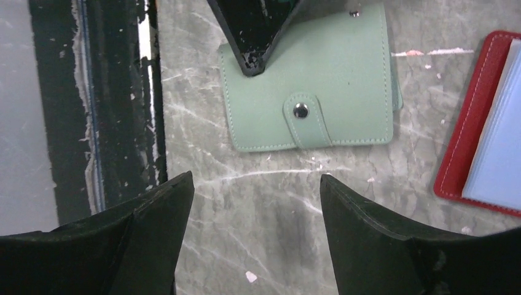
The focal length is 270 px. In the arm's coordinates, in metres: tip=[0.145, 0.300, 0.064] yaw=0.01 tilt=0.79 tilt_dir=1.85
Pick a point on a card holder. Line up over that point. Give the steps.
Card holder: at (322, 98)
Spot straight below the gripper: (276, 162)
Gap right in the image ≈ 0.034 m
Gap up in the image ≈ 0.046 m
Image right, in the arm's axes = (cos(yaw), sin(yaw)) = (cos(0.01), sin(0.01)) = (1.000, 0.010)
Image up, in the arm's axes = (-sin(yaw), cos(yaw)) = (-0.010, 1.000)
Move = gap right · image right + gap up · image up = 0.034 · (1.000, 0.010) + 0.046 · (-0.010, 1.000) = (0.034, 0.046) m
New position = tip + move = (0.145, 0.300) + (0.034, 0.046) = (0.179, 0.346) m
Length of the move = √(0.034² + 0.046²) = 0.057 m
Lined up before the move (within 0.02 m)? 0.057 ≥ 0.02, so no
